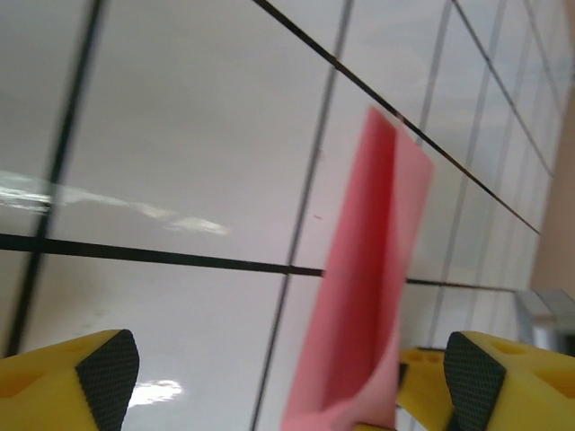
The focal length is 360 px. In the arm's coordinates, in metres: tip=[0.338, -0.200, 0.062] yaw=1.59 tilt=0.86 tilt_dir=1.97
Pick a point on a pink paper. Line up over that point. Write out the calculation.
Pink paper: pixel (344, 386)
Going straight down, the gripper lands at: (186, 295)
Error right in the image ~ 0.102 m
Error up in the image ~ -0.089 m
Image right, in the arm's axes = (cos(yaw), sin(yaw)) = (cos(1.59), sin(1.59)) = (-0.019, 1.000)
Image up, in the arm's axes = (-sin(yaw), cos(yaw)) = (-1.000, -0.019)
Move = error right * image right + error up * image up = 0.102 * (-0.019, 1.000) + (-0.089) * (-1.000, -0.019) = (0.087, 0.104) m
Target = tip + move = (0.338, -0.200) + (0.087, 0.104) = (0.425, -0.096) m
Length of the move = sqrt(0.087**2 + 0.104**2) = 0.136 m
Already lined up (within 0.02 m)? 0.136 >= 0.02, so no
